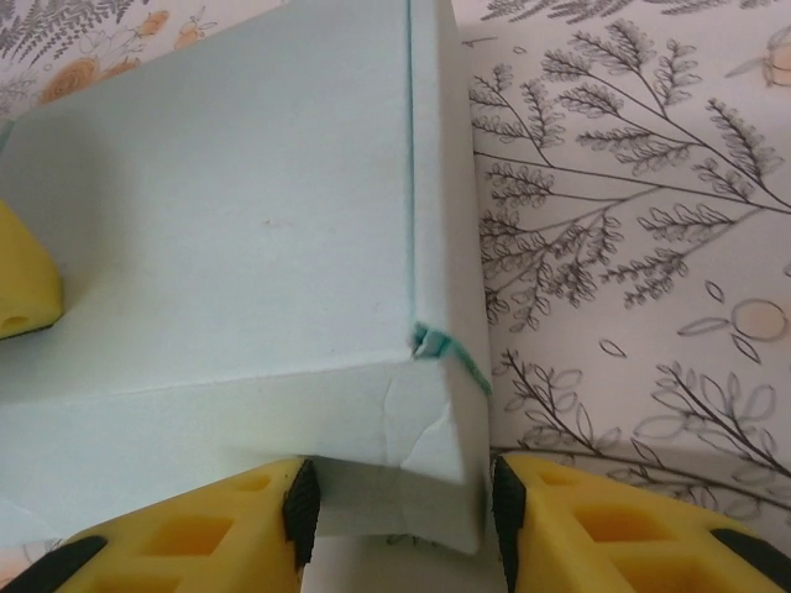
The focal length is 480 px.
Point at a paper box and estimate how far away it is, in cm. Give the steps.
Pixel: (249, 204)
Edge pixels: (62, 275), (480, 275)
Span in the image = 480 − 62 = 418 px
Physical span ≈ 10.0 cm
Distance from the camera = focal length × physical span ÷ span in the image = 480 × 10.0 ÷ 418 = 11.5 cm
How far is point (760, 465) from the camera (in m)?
0.085
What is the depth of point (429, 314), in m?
0.083
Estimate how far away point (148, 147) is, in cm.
13.4
